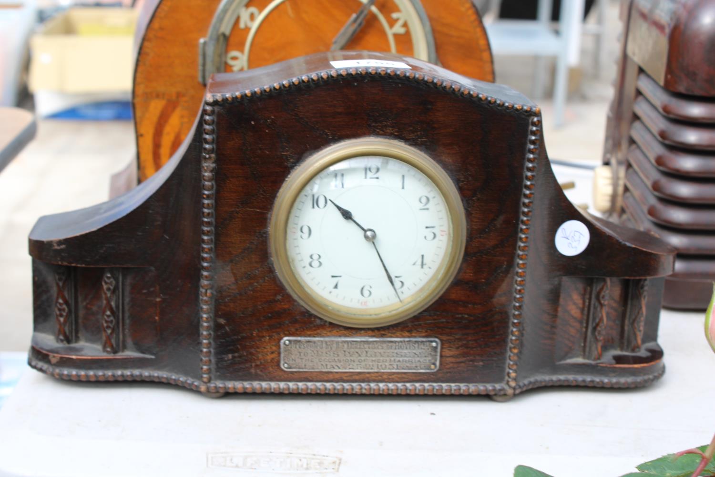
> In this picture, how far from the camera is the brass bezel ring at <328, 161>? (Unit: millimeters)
770 mm.
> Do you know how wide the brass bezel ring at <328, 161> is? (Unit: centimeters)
11.0 cm.
